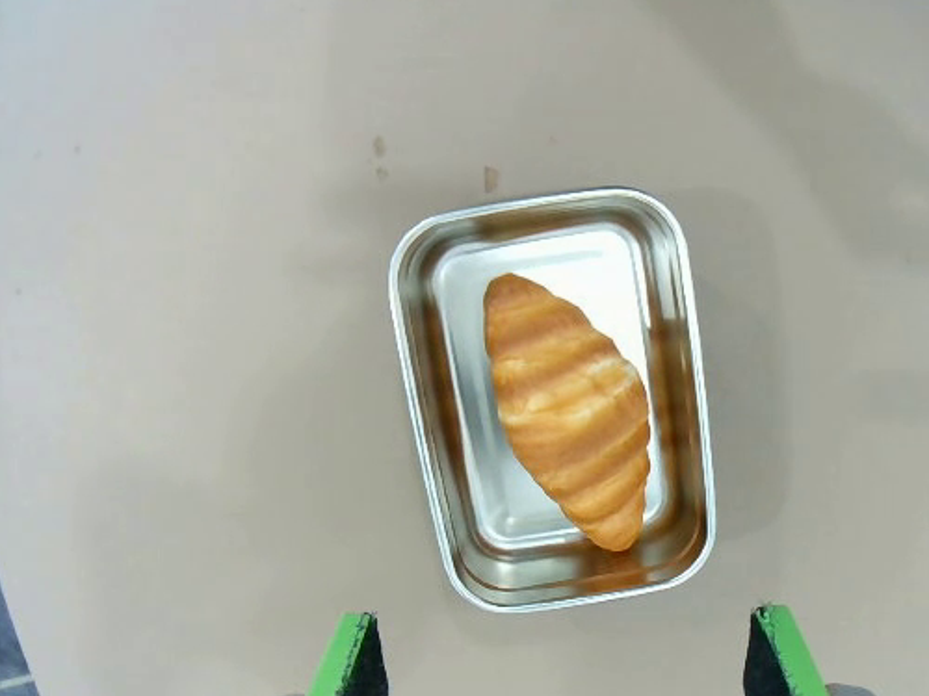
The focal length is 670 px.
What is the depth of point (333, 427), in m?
0.344
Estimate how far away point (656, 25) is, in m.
0.292
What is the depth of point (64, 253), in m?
0.315
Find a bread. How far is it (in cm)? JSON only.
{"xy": [573, 409], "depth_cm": 29.7}
